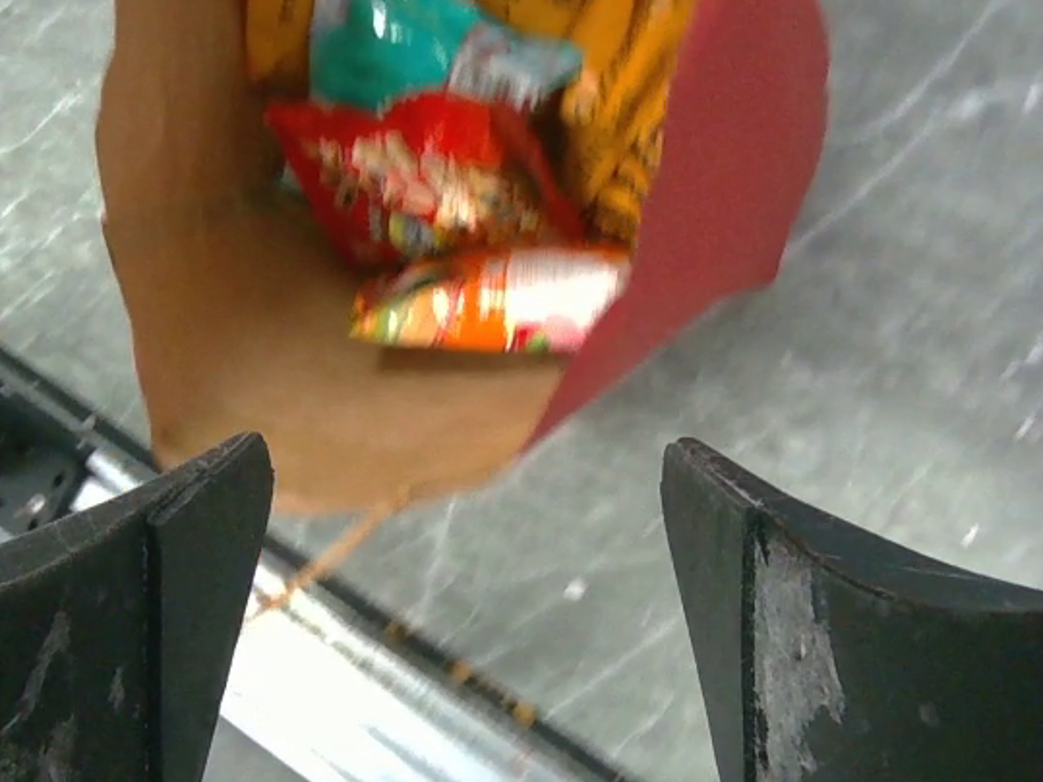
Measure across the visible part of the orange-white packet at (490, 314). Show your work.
True size ≈ 4.7 cm
Endpoints: (490, 252), (490, 353)
Size in the image = 353 − 252 = 101 px
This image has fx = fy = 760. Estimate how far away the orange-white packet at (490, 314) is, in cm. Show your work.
Distance from the camera = focal length × true size / size in the image = 760 × 4.7 / 101 = 35.4 cm
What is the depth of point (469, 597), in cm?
45.8
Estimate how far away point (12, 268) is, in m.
0.548
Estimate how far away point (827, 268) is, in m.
0.441
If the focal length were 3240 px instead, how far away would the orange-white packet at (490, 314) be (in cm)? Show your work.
Distance from the camera = focal length × true size / size in the image = 3240 × 4.7 / 101 = 150.8 cm
